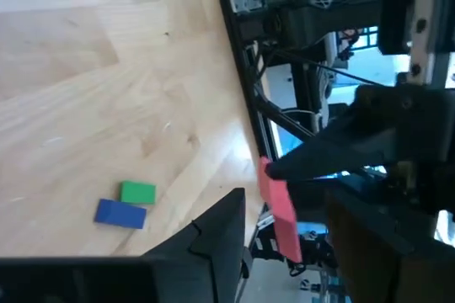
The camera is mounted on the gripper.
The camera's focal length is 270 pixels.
If the gripper moves 3cm in the direction it points, is it still short of the red eraser located at column 273, row 188, or not?
Answer:
no
Which side would I find the green eraser located at column 136, row 192 on relative to my fingers, left or right?
Answer:
Left, that's it.
how far to the blue eraser located at column 118, row 214 from the fingertips
Give it in centimeters.
Answer:
Something like 19.1cm.
sideways offset the red eraser located at column 273, row 188 vs gripper
Give it in centimeters.
Answer:
Probably 0.5cm left.
